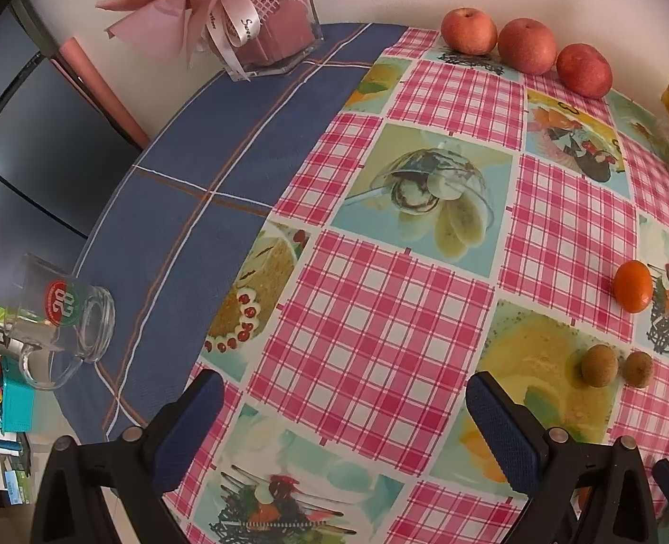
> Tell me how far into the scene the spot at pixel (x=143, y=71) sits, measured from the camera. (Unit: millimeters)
approx. 764 mm
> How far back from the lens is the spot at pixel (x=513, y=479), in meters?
approx. 0.06 m
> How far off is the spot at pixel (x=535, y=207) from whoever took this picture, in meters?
approx. 0.17 m
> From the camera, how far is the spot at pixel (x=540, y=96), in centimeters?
approx. 21 cm
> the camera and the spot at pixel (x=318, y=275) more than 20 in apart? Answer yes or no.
no
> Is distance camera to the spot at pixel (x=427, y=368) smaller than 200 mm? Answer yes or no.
yes
